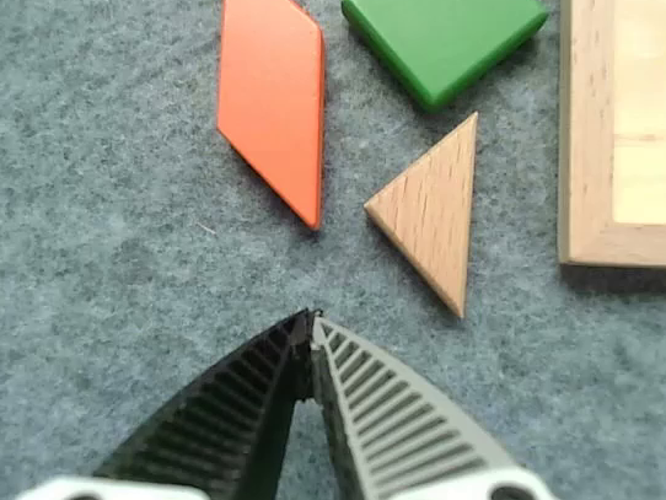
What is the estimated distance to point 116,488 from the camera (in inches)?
2.98

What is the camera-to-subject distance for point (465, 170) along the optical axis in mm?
130

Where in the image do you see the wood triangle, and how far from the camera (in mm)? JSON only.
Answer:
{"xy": [434, 214], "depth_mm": 129}

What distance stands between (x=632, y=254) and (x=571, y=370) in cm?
3.0

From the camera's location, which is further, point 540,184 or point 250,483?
point 540,184

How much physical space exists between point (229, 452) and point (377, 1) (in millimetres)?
106

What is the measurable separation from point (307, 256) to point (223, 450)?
61 mm

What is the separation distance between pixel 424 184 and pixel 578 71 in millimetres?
44

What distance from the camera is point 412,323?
136 mm

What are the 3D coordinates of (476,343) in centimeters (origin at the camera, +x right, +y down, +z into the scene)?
(3.5, 2.3, 13.5)

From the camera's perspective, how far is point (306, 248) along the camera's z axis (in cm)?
14.0

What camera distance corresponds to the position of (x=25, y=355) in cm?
14.3

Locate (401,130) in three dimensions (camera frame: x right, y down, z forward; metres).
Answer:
(0.017, -0.030, 0.141)

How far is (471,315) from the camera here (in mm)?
136

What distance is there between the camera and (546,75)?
0.456 feet

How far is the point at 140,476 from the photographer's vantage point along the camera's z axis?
3.22 inches

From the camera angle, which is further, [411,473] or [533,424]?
[533,424]
